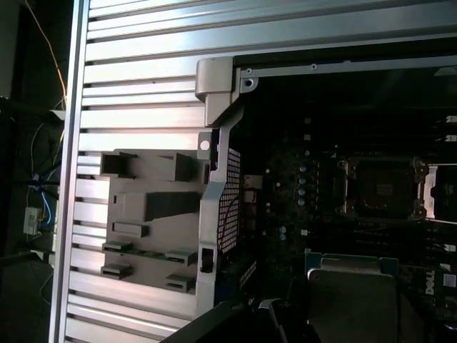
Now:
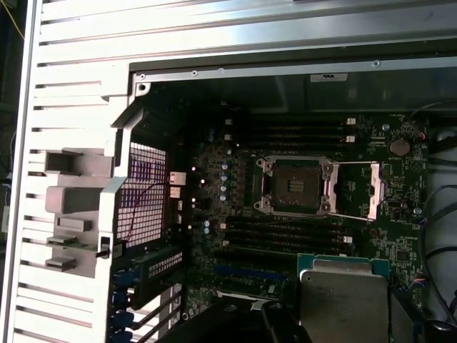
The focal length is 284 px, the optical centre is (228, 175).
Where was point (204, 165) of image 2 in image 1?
[277, 167]
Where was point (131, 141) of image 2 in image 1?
[229, 142]
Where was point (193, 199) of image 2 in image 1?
[268, 204]
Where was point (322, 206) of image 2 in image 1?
[415, 211]
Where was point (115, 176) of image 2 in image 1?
[211, 181]
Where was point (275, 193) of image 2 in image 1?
[360, 197]
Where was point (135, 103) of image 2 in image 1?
[238, 100]
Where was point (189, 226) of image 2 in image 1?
[264, 233]
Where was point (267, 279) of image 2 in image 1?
hidden
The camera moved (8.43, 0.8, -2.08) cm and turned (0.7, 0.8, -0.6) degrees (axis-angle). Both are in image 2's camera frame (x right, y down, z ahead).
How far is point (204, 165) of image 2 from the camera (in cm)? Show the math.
Match in image 1: (277, 167)
Lens distortion: small
Corrected for the turn = (277, 167) rotated by (-0.7, -0.8, 0.6) degrees = (273, 171)
Shift in x = 273 - 204 = 69 px
Pixels from centre = 273 - 228 = 45 px
Depth = (focal length · move right - pixels from centre · move ahead) / shift = (284 · 8.43 - 45 · (-2.08)) / 69 = (2394.12 - (-93.6)) / 69 = 2487.72 / 69 = 36.1 cm
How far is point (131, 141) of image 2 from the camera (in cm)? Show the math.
Match in image 1: (229, 142)
Lens distortion: small
Corrected for the turn = (229, 142) rotated by (-0.7, -0.8, 0.6) degrees = (225, 146)
Shift in x = 225 - 131 = 94 px
Pixels from centre = 225 - 228 = -3 px
Depth = (focal length · move right - pixels from centre · move ahead) / shift = (284 · 8.43 - (-3) · (-2.08)) / 94 = (2394.12 - 6.24) / 94 = 2387.88 / 94 = 25.4 cm
